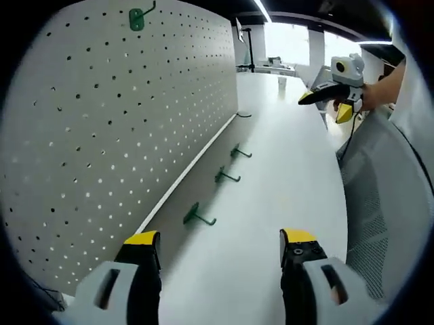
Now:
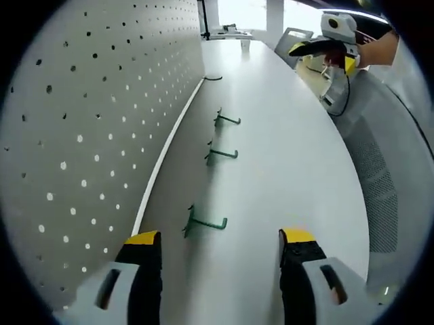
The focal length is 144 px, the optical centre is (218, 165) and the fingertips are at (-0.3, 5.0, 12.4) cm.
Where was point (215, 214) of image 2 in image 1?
[210, 214]
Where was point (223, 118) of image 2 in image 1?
[238, 151]
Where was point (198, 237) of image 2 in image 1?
[193, 226]
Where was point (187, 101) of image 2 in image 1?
[215, 134]
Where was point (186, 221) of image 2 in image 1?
[189, 213]
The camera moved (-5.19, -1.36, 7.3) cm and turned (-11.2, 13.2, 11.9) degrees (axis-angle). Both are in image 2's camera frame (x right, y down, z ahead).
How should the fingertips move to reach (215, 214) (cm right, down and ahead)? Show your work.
In image 1: (210, 214)
Lens distortion: small
Without the rotation = (210, 214) rotated by (11.2, -13.2, -11.9) degrees = (184, 189)
Disparity in x = 184 - 215 = -31 px
Pixels from centre = 184 - 218 = -34 px
Depth = (focal length * move right - pixels from centre * move ahead) / disparity = (144 * (-5.19) - (-34) * 7.3) / (-31) = (-747.36 - (-248.2)) / (-31) = -499.16 / (-31) = 16.1 cm
Right of the camera ~ -0.3 cm
Down from the camera ~ 5.7 cm
Offset = (right, down, depth) - fingertips = (-0.3, 5.7, 16.1) - (-0.3, 5.0, 12.4) = (0.0, 0.7, 3.7) cm
Between the fingers? no
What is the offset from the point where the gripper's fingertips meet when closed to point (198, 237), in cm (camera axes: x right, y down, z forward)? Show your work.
In image 1: (193, 226)
Lens distortion: small
Without the rotation = (193, 226) rotated by (11.2, -13.2, -11.9) degrees = (170, 205)
Disparity in y = 205 - 237 = -32 px
Pixels from centre = 205 - 165 = 40 px
Depth = (focal length * move down - pixels from centre * move ahead) / disparity = (144 * (-1.36) - 40 * 7.3) / (-32) = (-195.84 - 292) / (-32) = -487.84 / (-32) = 15.2 cm
Right of the camera ~ -2.4 cm
Down from the camera ~ 8.4 cm
Offset = (right, down, depth) - fingertips = (-2.4, 8.4, 15.2) - (-0.3, 5.0, 12.4) = (-2.1, 3.4, 2.8) cm
Between the fingers? no
